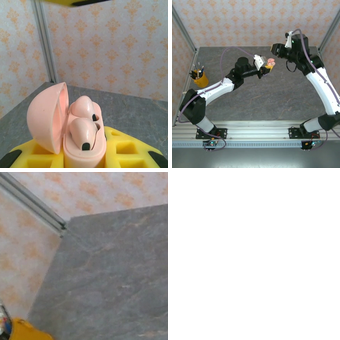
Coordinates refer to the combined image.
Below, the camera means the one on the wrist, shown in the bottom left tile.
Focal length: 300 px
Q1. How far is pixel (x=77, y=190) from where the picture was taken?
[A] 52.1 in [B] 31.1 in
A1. [B]

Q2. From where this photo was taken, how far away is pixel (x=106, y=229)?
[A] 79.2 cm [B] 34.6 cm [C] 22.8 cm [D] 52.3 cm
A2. [A]

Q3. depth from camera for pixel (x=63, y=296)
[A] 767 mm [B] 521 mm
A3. [A]

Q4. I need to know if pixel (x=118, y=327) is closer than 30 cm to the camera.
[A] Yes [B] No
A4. [B]

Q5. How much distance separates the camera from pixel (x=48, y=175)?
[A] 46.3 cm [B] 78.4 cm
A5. [B]

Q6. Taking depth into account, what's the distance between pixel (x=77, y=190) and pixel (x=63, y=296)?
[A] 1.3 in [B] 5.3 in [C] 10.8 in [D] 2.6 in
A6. [C]

